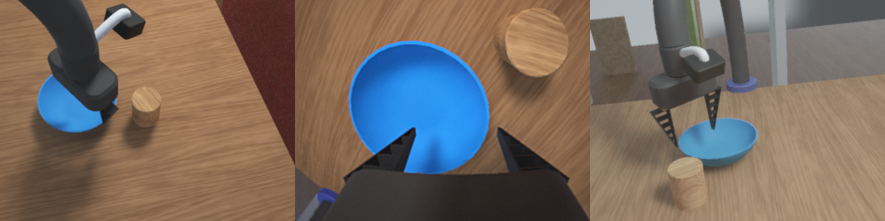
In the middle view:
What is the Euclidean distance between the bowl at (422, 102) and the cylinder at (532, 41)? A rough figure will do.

Roughly 141 millimeters in a straight line.

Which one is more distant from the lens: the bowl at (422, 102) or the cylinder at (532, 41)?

The bowl is farther.

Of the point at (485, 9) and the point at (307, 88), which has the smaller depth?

The point at (485, 9) is closer to the camera.

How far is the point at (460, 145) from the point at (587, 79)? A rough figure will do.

That's roughly 184 millimeters.

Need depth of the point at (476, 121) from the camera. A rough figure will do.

Its depth is about 193 millimeters.

